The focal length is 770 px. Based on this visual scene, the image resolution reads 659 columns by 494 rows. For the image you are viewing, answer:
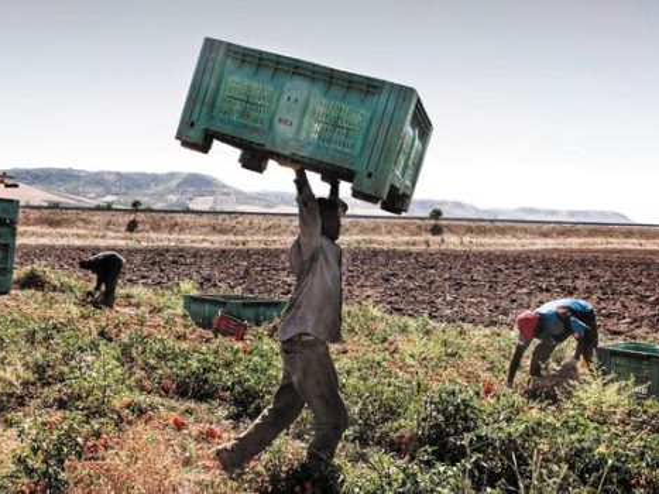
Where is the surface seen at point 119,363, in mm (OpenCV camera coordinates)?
(-2612, 1447, 9510)

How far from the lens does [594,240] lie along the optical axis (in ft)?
185

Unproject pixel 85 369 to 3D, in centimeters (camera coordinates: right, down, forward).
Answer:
(-250, 125, 783)

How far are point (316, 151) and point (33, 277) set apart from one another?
14014 mm

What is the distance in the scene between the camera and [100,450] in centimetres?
608

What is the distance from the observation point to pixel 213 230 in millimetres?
51976

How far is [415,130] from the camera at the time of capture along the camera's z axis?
20.9ft

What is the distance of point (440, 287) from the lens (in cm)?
2612

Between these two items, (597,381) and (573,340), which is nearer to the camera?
(597,381)

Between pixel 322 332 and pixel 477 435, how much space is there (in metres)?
1.91

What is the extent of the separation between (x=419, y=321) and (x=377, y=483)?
11664 mm

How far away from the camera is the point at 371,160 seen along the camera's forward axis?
18.7 feet

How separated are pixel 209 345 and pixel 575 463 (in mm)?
6380

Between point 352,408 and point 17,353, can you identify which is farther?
point 17,353

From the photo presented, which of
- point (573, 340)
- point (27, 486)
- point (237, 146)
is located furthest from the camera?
point (573, 340)

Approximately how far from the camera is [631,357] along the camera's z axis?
32.4 feet

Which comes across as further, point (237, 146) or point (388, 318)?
point (388, 318)

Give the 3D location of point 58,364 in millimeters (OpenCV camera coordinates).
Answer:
(-3188, 1387, 8971)

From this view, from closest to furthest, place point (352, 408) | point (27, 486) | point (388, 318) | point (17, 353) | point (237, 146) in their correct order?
1. point (27, 486)
2. point (237, 146)
3. point (352, 408)
4. point (17, 353)
5. point (388, 318)

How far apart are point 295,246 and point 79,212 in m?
51.2

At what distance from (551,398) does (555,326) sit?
0.94 metres

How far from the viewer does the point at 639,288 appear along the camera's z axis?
90.7 ft

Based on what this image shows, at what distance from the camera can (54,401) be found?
791 cm
